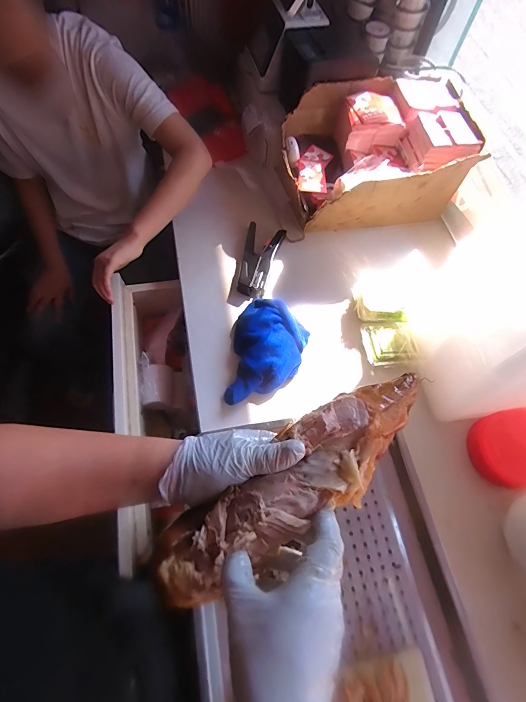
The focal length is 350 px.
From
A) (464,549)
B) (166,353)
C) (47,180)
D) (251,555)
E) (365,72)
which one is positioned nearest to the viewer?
(251,555)

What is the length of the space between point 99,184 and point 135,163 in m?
0.124

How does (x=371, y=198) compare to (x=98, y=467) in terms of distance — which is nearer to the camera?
(x=98, y=467)

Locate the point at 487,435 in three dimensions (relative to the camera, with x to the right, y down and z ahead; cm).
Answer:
(37.2, 13.9, 58.3)

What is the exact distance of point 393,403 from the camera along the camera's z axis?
31.6cm

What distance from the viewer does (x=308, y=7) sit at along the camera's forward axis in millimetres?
744

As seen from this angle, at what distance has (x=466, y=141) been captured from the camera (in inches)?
26.14

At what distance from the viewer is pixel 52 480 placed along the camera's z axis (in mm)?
300

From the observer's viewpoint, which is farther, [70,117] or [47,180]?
[47,180]

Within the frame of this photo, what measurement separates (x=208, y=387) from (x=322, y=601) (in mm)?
413

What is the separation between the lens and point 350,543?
50.2cm

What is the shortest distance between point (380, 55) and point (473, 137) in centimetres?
34.7

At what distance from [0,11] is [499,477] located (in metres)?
1.253

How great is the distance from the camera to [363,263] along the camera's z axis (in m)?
0.764

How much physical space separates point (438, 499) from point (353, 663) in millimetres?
317

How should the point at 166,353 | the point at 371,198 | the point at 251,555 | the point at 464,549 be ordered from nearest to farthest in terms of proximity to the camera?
1. the point at 251,555
2. the point at 464,549
3. the point at 371,198
4. the point at 166,353

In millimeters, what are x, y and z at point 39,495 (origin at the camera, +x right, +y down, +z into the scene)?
(-194, 126, 305)

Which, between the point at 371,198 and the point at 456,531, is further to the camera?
the point at 371,198

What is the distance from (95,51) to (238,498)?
35.16 inches

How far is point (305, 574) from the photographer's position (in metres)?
0.251

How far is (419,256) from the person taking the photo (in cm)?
73.3

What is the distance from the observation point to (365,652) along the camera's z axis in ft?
1.465

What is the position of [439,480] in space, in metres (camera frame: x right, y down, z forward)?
(0.328, 0.241, 0.654)
